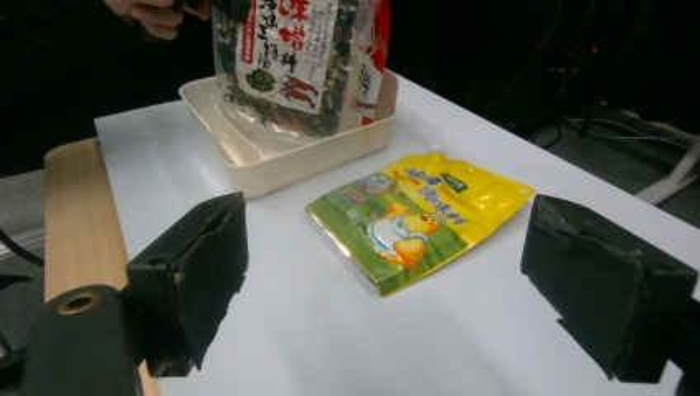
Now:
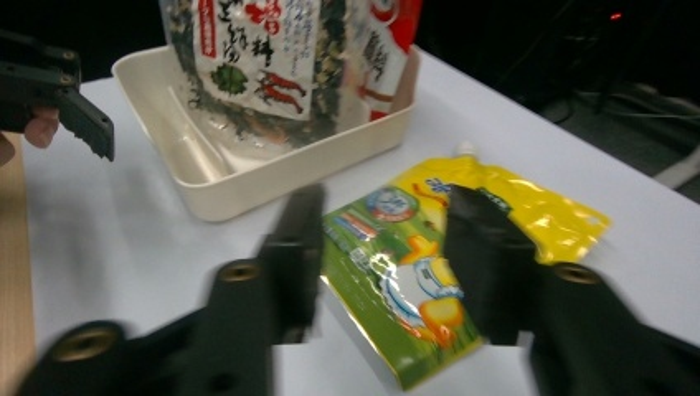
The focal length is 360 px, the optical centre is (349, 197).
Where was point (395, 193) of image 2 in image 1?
[380, 177]
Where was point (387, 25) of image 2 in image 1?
[369, 56]
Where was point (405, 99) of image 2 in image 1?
[389, 111]
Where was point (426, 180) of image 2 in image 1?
[404, 169]
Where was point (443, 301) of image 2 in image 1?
[410, 240]
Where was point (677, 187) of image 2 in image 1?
[660, 201]
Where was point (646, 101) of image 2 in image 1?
[630, 125]
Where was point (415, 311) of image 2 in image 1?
[390, 246]
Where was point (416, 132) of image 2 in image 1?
[400, 138]
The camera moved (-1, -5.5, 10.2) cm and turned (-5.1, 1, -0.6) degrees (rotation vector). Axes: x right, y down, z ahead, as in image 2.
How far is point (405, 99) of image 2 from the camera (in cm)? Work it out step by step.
In image 1: (389, 111)
Lens distortion: small
Corrected for the turn = (389, 111) rotated by (5.1, -1, 0.6) degrees = (385, 77)
Disparity in y = 77 - 99 = -22 px
Pixels from centre = 77 - 197 = -120 px
Depth = (focal length × move down - pixels from centre × move ahead) / disparity = (360 × (-5.5) - (-120) × 10.2) / (-22) = (-1980 - (-1224)) / (-22) = -756 / (-22) = 34.4 cm
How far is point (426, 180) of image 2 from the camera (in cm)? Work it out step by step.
In image 1: (404, 169)
Lens distortion: small
Corrected for the turn = (404, 169) rotated by (5.1, -1, 0.6) degrees = (399, 137)
Disparity in y = 137 - 180 = -43 px
Pixels from centre = 137 - 197 = -60 px
Depth = (focal length × move down - pixels from centre × move ahead) / disparity = (360 × (-5.5) - (-60) × 10.2) / (-43) = (-1980 - (-612)) / (-43) = -1368 / (-43) = 31.8 cm
